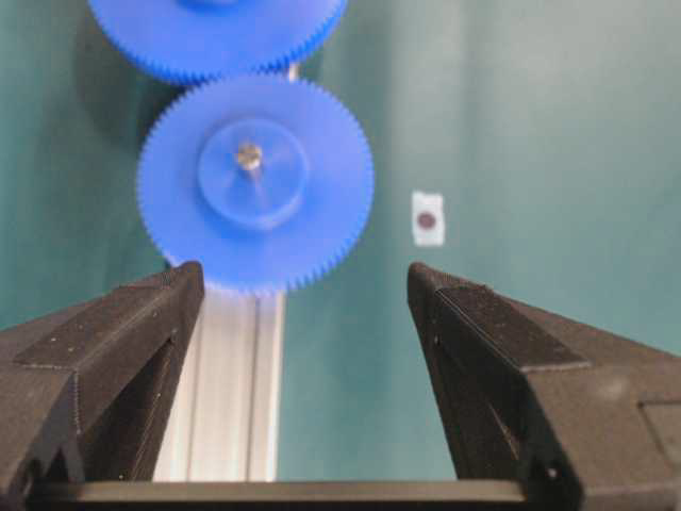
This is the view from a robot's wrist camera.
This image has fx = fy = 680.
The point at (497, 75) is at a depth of 43.3 centimeters.
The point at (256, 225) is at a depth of 33.8 centimeters.
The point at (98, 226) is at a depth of 40.0 centimeters.
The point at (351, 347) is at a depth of 37.6 centimeters.
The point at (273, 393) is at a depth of 36.4 centimeters.
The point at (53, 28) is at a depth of 44.4 centimeters.
